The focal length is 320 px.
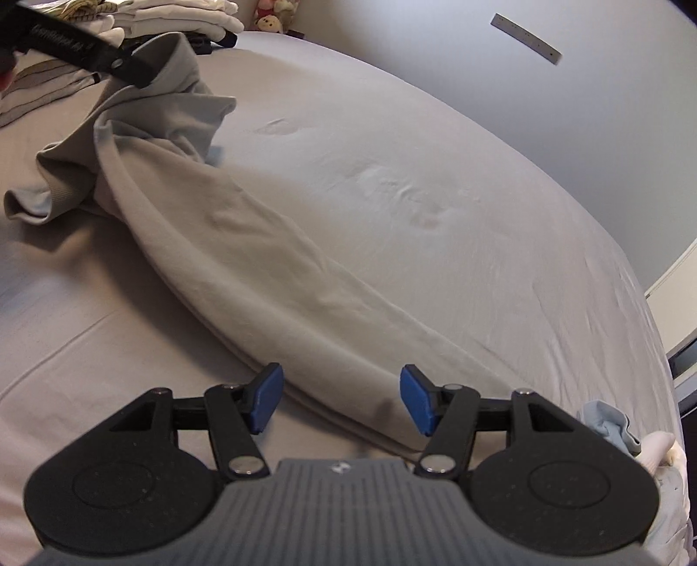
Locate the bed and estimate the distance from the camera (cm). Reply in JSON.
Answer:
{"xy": [436, 153], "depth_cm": 54.8}

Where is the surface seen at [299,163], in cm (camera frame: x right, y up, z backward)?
(-5.4, 15.2, -35.4)

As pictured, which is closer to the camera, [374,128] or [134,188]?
[134,188]

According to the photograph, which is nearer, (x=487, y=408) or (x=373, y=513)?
(x=373, y=513)

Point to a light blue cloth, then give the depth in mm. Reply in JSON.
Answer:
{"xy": [610, 425], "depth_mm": 274}

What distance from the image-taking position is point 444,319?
0.909 ft

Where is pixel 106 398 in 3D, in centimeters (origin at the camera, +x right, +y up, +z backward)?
(-13.4, -5.8, -14.0)

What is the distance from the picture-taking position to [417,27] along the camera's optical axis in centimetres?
138.4

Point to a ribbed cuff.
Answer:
[65, 196]

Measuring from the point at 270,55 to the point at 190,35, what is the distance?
25.1 centimetres

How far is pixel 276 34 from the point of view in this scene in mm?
990

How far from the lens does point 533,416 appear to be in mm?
77

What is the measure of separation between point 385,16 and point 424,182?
1.793m

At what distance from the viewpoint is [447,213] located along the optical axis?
40.3 cm

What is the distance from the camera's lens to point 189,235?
0.173m

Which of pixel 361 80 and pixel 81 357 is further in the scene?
pixel 361 80

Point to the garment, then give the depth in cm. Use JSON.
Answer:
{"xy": [270, 261], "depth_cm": 19.2}

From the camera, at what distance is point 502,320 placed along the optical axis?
12.14 inches

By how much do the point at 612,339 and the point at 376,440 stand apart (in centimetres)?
48.5

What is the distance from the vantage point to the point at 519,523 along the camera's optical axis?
0.038 metres

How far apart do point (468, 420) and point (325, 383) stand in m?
0.096
